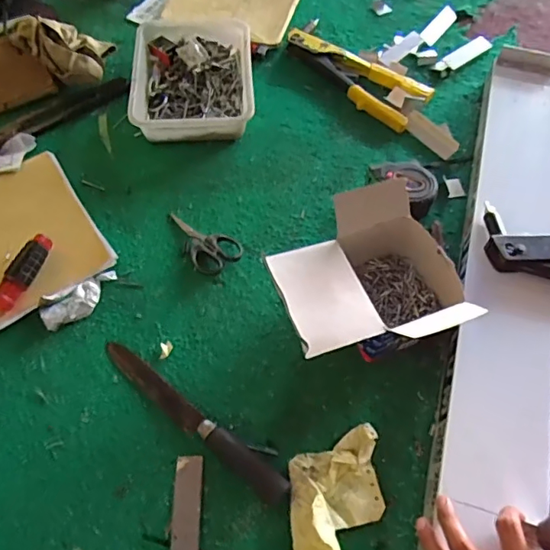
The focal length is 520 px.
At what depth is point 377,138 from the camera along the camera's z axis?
0.762 m

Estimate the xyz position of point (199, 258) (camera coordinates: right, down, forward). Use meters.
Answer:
(-0.092, -0.020, 0.637)

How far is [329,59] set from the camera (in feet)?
2.669

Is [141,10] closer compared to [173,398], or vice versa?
[173,398]

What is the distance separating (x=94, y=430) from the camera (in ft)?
1.780

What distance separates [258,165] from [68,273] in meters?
0.289

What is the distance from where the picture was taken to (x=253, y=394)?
0.567 meters

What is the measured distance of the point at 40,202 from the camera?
2.173 ft

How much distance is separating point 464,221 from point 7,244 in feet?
1.940

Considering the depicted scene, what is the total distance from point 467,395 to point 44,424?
44.5cm

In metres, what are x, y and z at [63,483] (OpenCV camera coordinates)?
(-0.209, 0.206, 0.514)

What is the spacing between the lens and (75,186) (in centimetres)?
70.2

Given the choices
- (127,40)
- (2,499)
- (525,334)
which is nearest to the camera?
(2,499)

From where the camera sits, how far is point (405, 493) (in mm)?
524

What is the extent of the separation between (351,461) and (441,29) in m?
0.738

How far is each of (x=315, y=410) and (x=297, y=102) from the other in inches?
18.42

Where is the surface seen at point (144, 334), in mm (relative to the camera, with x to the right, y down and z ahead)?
(-150, 69, 598)

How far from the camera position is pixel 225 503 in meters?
0.513

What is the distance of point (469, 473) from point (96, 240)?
1.619 feet

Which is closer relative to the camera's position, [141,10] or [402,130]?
[402,130]

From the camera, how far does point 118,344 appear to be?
1.949ft

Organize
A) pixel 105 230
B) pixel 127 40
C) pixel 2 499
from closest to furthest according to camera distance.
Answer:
pixel 2 499
pixel 105 230
pixel 127 40

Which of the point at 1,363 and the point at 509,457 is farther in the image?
the point at 1,363
